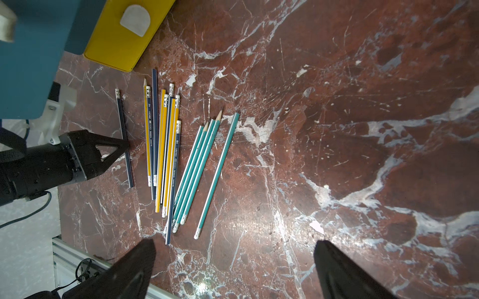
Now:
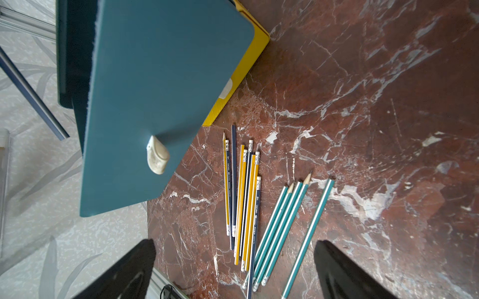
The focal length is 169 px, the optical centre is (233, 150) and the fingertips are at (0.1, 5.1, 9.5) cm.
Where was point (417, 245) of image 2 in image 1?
[290, 155]
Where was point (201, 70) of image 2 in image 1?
out of view
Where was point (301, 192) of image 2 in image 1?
[214, 128]
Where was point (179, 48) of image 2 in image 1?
out of view
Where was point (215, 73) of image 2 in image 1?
out of view
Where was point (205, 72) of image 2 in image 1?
out of view
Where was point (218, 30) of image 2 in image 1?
out of view
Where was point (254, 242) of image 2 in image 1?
[174, 185]
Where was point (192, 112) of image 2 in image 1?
out of view
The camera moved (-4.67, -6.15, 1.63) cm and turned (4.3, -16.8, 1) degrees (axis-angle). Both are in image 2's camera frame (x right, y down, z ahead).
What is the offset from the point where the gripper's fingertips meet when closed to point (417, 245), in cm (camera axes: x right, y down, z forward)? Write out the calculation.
Same point in image 1: (290, 155)
Lens distortion: small, but non-square pixels can throw off triangulation
Depth: about 15.1 cm
Right of the camera: about 16.6 cm
Down from the camera: about 7.9 cm
Offset = (right, down, depth) - fingertips = (16.6, 7.9, 15.1) - (0.1, 5.1, 9.5) = (16.5, 2.8, 5.6) cm
If I closed now, would that point be between the fingertips? no
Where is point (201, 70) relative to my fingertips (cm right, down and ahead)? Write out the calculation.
Same point in image 1: out of view, so can't triangulate
Depth: about 9.5 cm
Right of the camera: about -1.8 cm
Down from the camera: about -4.2 cm
Offset = (right, down, depth) - fingertips = (-1.8, -4.2, 9.5) - (0.1, 5.1, 9.5) = (-1.9, -9.3, 0.0) cm
If I closed now, would that point be between the fingertips? no
